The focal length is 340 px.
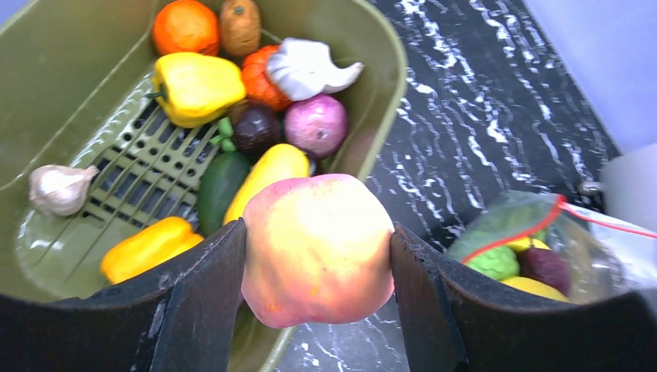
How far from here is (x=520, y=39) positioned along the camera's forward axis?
1.999ft

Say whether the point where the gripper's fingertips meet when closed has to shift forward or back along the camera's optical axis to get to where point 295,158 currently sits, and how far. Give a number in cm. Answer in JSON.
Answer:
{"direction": "forward", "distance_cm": 16.6}

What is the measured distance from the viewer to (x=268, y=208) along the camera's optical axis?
14.3cm

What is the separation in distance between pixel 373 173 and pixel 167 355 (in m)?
0.410

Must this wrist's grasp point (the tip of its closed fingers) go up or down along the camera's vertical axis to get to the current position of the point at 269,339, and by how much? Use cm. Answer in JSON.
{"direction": "down", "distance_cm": 8.9}

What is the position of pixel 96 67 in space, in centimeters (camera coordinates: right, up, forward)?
(-22.0, 11.8, 32.2)

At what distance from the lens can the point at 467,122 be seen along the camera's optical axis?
0.531 meters

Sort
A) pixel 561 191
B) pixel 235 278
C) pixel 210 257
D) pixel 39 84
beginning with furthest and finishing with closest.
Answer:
pixel 561 191 → pixel 39 84 → pixel 235 278 → pixel 210 257

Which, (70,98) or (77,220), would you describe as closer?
(70,98)

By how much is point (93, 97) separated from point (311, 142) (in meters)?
0.228

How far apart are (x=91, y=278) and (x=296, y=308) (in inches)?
11.54

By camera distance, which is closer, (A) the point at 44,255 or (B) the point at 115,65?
(A) the point at 44,255

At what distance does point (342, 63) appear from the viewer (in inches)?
14.72

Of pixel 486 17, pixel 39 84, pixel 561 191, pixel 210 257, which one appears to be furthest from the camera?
pixel 486 17

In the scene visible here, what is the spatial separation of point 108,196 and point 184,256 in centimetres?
30.6

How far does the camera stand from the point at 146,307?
0.066 meters

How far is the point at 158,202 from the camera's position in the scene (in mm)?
360

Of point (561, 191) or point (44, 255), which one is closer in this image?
point (44, 255)

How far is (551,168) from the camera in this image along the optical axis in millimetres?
556

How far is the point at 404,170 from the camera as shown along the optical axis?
48.0 centimetres

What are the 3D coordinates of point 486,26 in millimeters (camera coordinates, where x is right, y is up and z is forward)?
(293, 291, 593)

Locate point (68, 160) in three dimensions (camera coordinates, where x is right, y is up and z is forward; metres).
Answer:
(-0.261, 0.030, 0.341)

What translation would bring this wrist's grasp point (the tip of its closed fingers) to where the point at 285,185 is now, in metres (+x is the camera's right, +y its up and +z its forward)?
(-0.015, 0.020, 0.002)

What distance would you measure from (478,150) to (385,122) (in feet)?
0.986

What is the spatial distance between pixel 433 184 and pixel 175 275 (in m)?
0.448

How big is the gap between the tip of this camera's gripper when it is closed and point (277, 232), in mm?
21

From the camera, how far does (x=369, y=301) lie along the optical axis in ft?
0.443
